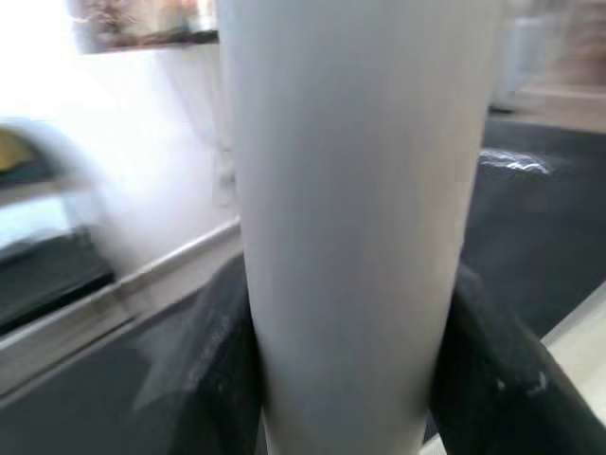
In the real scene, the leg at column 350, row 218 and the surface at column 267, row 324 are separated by 2 cm, point to point.
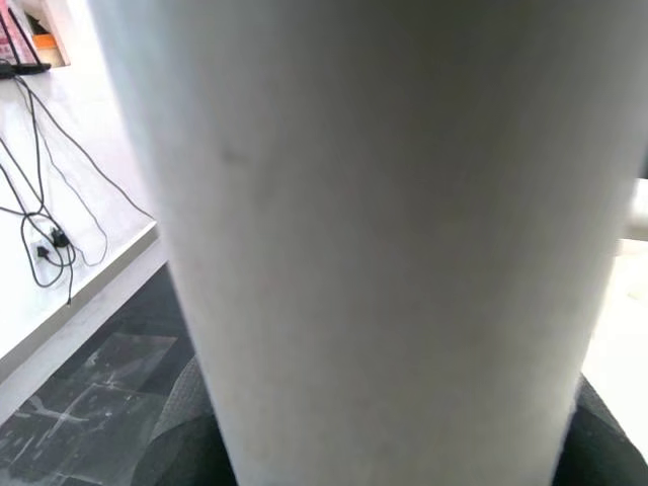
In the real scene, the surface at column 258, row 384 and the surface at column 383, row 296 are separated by 2 cm, point to point.
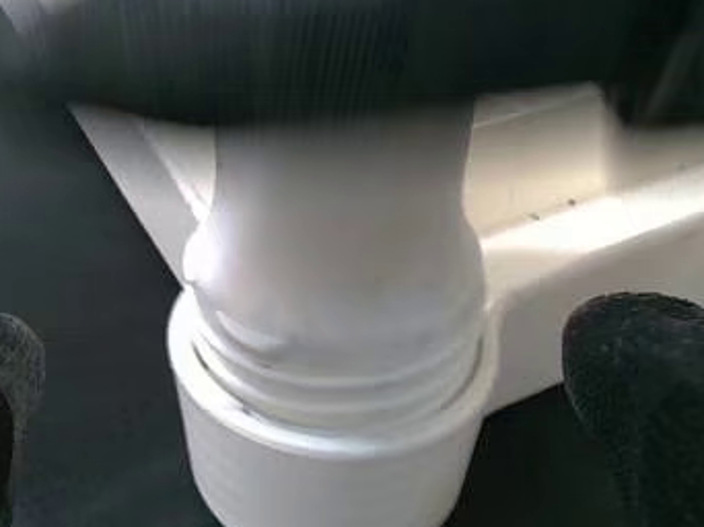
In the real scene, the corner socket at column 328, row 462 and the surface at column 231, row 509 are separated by 3 cm, point to point.
